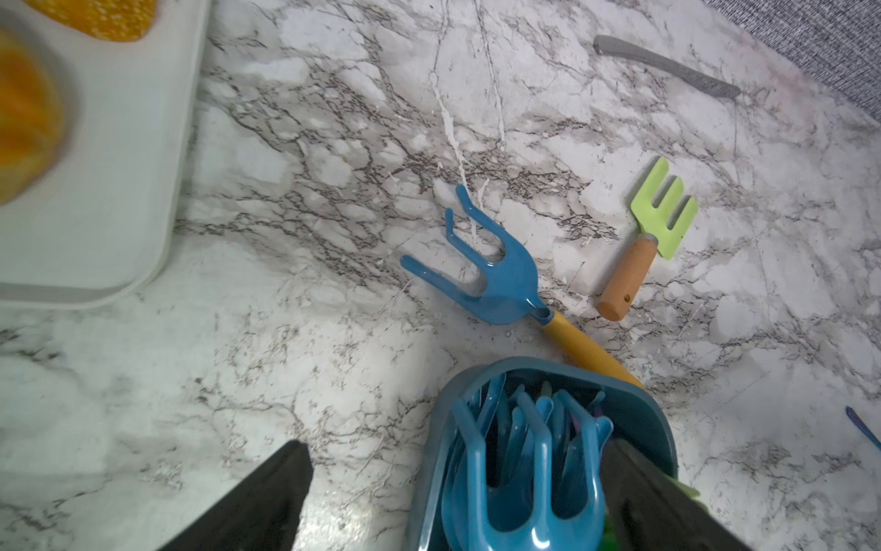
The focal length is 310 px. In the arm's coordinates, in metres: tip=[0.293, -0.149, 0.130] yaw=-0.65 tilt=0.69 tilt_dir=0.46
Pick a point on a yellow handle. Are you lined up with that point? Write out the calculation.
Yellow handle: pixel (592, 358)
Where the gripper would land if lowered straight down: (388, 386)
Gap right in the image ≈ 0.149 m
Gap up in the image ≈ 0.014 m
Image right, in the arm's axes = (cos(yaw), sin(yaw)) = (cos(-0.65), sin(-0.65)) = (0.796, -0.605)
Image up, in the arm's axes = (-sin(yaw), cos(yaw)) = (0.605, 0.796)
Move = gap right × image right + gap up × image up = 0.149 × (0.796, -0.605) + 0.014 × (0.605, 0.796) = (0.127, -0.079) m
Target = tip + move = (0.293, -0.149) + (0.127, -0.079) = (0.420, -0.228) m
Distance to move = √(0.127² + (-0.079)²) = 0.150 m
Lined up (within 0.02 m)? 0.150 ≥ 0.02, so no
